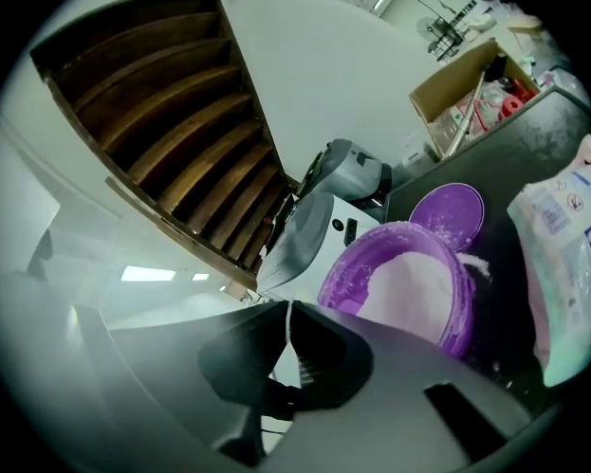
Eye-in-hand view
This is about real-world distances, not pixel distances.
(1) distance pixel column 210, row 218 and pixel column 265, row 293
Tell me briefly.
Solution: About 78.9 centimetres, straight-line.
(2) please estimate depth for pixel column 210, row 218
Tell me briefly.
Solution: About 106.1 centimetres from the camera.
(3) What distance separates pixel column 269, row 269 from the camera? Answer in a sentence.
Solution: I'd estimate 57.3 centimetres.
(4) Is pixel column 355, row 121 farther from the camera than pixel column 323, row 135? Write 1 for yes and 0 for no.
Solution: 0
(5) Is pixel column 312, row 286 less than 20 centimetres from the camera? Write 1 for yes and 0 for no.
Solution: 0
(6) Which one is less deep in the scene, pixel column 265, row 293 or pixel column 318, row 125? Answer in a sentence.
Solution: Pixel column 265, row 293 is closest.
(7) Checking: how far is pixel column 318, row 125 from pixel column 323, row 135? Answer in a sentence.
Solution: It comes to 10.7 centimetres.
